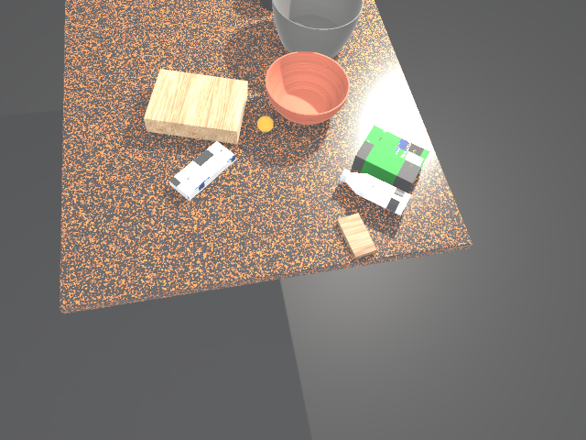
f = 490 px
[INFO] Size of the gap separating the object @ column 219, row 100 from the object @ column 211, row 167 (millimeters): 13
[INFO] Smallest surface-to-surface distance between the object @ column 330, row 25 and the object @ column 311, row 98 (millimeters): 33
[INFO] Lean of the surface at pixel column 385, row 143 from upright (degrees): 90
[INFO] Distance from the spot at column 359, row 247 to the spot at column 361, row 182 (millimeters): 150
